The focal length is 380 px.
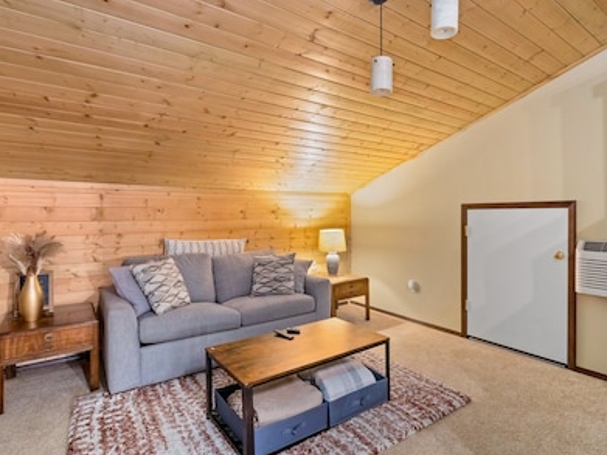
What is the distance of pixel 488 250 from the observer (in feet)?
11.5

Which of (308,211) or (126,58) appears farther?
(308,211)

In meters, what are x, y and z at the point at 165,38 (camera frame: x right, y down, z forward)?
(-0.71, -1.01, 2.00)

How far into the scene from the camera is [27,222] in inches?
126

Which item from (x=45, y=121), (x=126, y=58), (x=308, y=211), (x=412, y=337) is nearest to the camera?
(x=126, y=58)

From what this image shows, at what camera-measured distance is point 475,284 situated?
11.9 ft

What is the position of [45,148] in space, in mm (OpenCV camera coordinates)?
(-1774, -571, 2784)

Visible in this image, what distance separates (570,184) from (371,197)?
228cm

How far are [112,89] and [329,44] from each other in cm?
132

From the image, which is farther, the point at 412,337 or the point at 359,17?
the point at 412,337

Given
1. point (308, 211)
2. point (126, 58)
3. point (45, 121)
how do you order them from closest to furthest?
point (126, 58) < point (45, 121) < point (308, 211)

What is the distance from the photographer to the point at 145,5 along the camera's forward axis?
1794 millimetres

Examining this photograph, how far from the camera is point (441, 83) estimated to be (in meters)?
2.80

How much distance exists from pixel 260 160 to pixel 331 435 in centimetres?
233

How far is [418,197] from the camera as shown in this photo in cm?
416

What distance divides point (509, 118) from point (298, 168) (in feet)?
6.78

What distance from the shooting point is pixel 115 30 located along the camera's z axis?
6.24ft

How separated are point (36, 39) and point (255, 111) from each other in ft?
4.28

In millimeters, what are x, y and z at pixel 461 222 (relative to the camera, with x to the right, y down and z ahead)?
(1609, -63, 3717)

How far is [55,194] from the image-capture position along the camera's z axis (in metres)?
3.28

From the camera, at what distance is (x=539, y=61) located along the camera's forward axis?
8.76 feet

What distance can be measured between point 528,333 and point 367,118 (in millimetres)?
2314
